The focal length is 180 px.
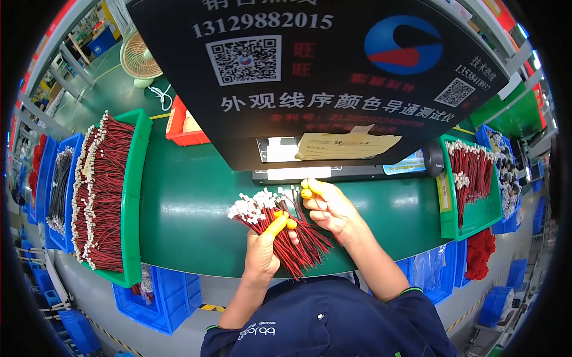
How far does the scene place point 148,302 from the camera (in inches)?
23.74

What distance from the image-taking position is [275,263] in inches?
11.29

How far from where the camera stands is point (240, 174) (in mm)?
384

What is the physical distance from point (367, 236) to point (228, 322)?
0.325m

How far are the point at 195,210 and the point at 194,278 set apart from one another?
883mm

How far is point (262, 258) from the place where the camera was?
26.2cm

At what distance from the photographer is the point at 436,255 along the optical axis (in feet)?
2.426

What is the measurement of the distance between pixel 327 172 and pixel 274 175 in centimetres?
9.4

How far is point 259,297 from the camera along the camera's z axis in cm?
28.2

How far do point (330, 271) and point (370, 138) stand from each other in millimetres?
315

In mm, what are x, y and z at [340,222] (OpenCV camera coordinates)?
(93, 76, 290)

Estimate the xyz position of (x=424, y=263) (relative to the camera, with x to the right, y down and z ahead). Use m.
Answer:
(0.732, 0.451, 0.668)

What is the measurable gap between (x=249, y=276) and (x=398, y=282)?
28.4 cm

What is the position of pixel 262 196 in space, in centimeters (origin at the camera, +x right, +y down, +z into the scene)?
(-3.6, 3.1, 29.6)

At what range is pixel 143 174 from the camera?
1.216 feet

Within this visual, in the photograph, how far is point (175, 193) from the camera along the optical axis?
366mm

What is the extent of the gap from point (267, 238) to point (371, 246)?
182 millimetres

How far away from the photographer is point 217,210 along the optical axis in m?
0.358
